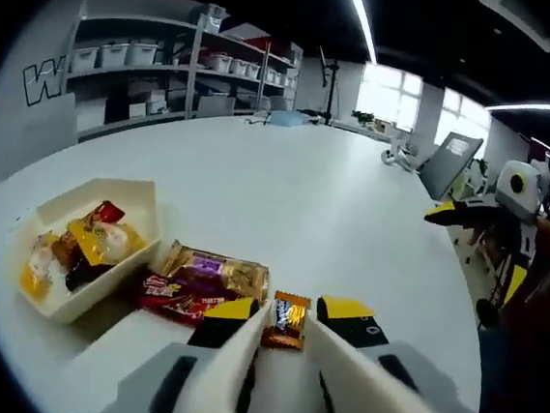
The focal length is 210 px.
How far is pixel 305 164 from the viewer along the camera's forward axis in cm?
45.1

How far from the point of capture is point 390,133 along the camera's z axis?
9.629 feet

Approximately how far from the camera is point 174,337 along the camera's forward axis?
0.102 m

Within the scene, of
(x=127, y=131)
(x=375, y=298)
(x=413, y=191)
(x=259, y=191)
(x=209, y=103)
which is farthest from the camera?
(x=209, y=103)

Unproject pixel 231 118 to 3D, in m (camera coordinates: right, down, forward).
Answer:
(-0.277, -0.549, 1.178)

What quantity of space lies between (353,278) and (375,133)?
290.9cm

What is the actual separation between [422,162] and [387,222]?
5.281 m

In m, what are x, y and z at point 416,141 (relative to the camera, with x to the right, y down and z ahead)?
(3.522, -1.652, 4.052)

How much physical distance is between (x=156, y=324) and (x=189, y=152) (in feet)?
1.362

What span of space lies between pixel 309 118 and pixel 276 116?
35.6 cm

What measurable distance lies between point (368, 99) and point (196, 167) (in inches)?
211.77

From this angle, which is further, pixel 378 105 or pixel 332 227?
pixel 378 105

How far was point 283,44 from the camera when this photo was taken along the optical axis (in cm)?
343.2

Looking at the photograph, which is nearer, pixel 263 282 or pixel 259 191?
pixel 263 282

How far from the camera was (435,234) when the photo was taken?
9.86 inches

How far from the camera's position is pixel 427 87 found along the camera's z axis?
337.8 cm

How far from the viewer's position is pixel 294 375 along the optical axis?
91 mm

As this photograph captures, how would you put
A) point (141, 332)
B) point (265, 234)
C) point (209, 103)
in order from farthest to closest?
point (209, 103) → point (265, 234) → point (141, 332)

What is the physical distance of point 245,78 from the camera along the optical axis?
2.585 meters

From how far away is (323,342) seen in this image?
0.228ft

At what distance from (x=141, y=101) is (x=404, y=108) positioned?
540.5 centimetres

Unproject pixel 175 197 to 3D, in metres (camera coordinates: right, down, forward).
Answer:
(-0.136, -0.012, 0.256)
